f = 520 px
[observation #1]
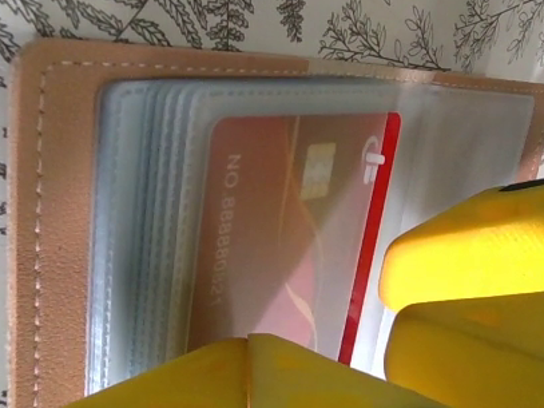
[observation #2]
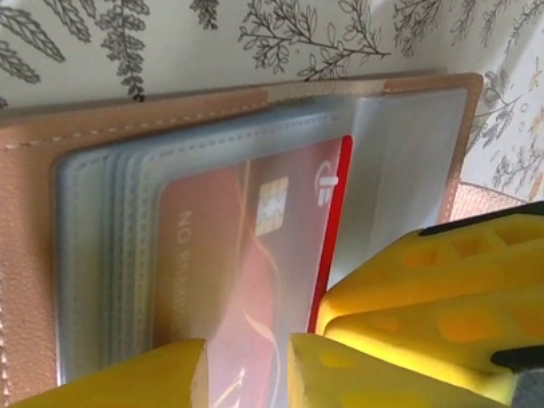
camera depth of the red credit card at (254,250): 10.3 centimetres.
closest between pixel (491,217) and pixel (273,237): Pixel (273,237).
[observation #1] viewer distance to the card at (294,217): 9.9 centimetres.
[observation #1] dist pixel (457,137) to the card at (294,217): 6.8 centimetres.
